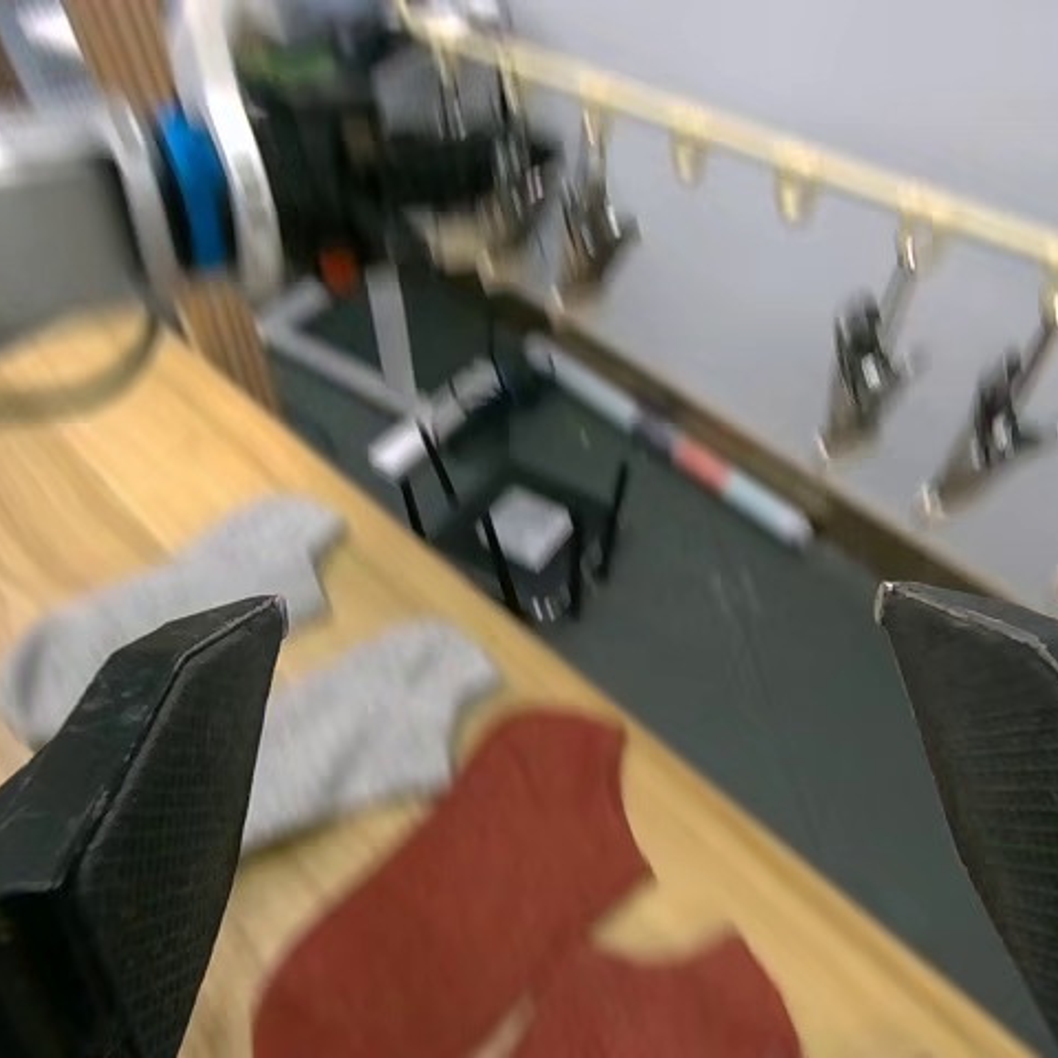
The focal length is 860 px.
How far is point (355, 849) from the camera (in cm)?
36.4
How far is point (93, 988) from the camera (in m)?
0.061
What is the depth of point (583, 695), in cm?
40.5
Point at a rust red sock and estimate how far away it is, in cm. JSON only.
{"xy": [417, 964], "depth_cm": 32.6}
